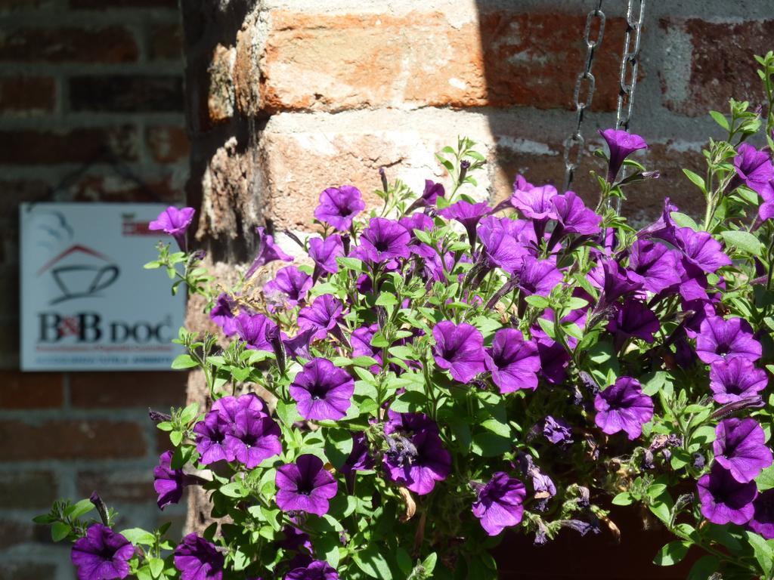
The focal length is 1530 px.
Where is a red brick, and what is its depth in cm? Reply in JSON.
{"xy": [432, 60], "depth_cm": 117.1}
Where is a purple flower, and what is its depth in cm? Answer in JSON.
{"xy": [415, 452], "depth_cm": 89.8}
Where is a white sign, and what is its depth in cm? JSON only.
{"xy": [95, 288], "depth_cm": 233.0}
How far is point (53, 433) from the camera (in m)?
2.27
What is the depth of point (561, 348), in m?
0.95
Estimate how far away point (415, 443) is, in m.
0.92
